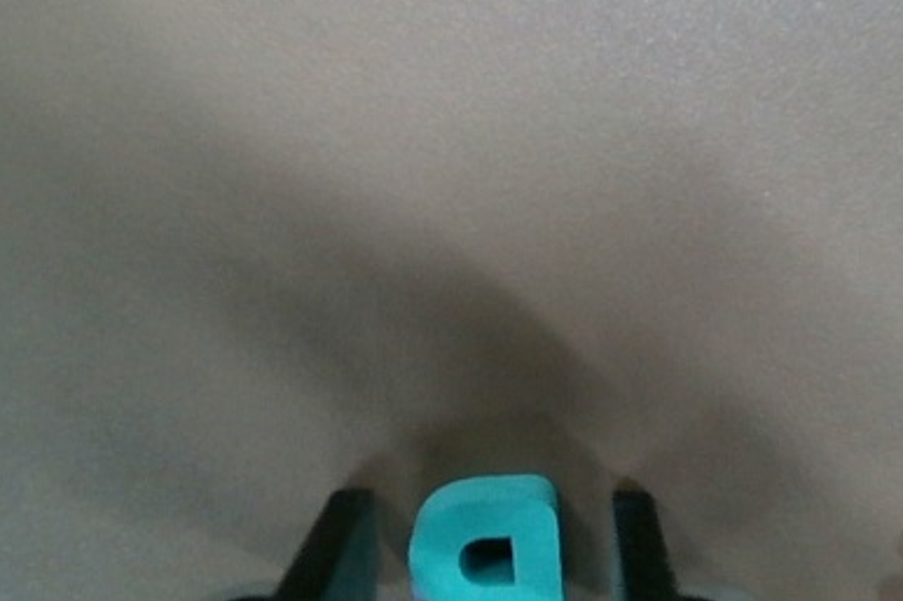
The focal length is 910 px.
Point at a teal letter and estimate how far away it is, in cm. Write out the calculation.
Position in the image: (485, 541)
Opposite edges: (413, 580), (560, 570)
Apparent size = √((560 − 413)² + (580 − 570)²) = 147 px
Actual size ≈ 2.3 cm
Distance from the camera = focal length × actual size ÷ apparent size = 910 × 2.3 ÷ 147 = 14.2 cm
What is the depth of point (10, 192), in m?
0.145
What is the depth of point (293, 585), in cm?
12.8
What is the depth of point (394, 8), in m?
0.137
